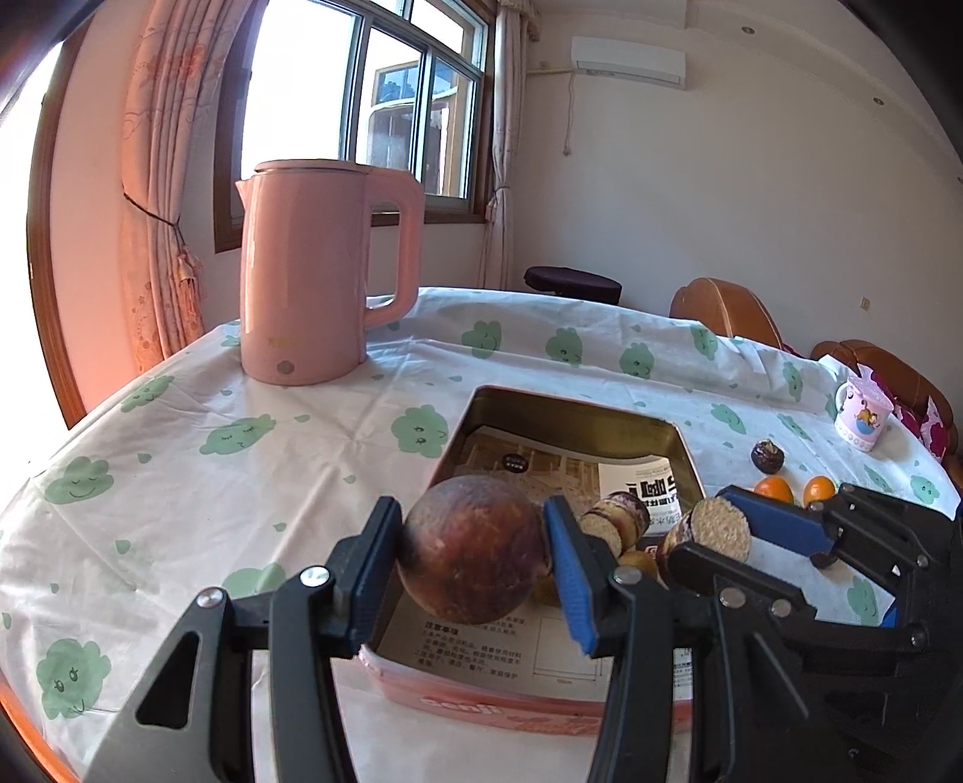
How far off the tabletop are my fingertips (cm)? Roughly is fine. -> The tips are 6 cm up.
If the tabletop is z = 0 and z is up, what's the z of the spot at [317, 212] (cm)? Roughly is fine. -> It's 16 cm up.
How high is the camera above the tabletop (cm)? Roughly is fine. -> It's 16 cm up.
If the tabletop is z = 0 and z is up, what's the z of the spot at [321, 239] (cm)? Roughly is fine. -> It's 13 cm up.
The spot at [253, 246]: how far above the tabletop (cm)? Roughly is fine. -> It's 13 cm up.
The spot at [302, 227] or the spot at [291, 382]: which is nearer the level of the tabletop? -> The spot at [291, 382] is lower.
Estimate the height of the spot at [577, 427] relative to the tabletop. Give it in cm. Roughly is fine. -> Its height is 2 cm.
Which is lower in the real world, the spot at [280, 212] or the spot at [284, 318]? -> The spot at [284, 318] is lower.
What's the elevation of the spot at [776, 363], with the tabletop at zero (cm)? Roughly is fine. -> It's 5 cm up.
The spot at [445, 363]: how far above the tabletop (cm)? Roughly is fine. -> It's 0 cm up.
